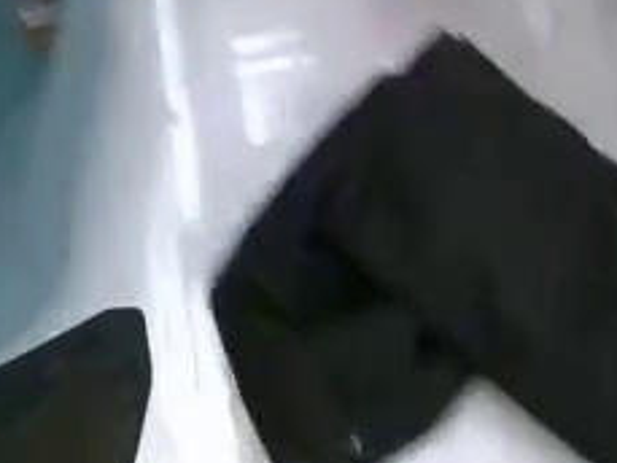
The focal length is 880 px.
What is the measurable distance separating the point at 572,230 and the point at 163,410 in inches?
7.83

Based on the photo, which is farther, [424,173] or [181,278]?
[181,278]

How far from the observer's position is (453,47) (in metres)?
0.42

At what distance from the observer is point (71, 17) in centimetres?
43.7

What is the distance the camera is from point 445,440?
0.38m

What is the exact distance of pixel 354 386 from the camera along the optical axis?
1.231 feet

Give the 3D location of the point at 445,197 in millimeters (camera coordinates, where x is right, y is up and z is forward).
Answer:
(61, 15, 386)

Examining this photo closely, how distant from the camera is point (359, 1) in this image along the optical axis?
52.2 cm

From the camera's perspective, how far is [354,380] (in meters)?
0.38

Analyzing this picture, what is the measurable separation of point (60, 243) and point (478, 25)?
10.19 inches

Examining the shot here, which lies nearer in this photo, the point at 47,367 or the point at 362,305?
the point at 47,367

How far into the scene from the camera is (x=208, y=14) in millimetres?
531

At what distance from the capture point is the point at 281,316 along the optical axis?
0.40 m

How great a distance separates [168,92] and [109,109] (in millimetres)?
34

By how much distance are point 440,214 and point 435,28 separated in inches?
6.46

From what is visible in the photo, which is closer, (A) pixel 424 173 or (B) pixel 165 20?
(A) pixel 424 173

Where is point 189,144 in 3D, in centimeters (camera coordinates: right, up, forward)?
(-6.3, 4.7, 48.0)

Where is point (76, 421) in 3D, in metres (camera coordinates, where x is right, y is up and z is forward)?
(-0.023, -0.019, 0.090)

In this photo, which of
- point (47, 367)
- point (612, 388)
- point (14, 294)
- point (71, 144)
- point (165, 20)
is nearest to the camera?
point (47, 367)

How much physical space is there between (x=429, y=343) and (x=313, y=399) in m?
0.06

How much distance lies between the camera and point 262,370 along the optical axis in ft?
1.28

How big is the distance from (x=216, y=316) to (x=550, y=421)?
158mm

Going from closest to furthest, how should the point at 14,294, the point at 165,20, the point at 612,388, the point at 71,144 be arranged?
the point at 612,388 → the point at 14,294 → the point at 71,144 → the point at 165,20
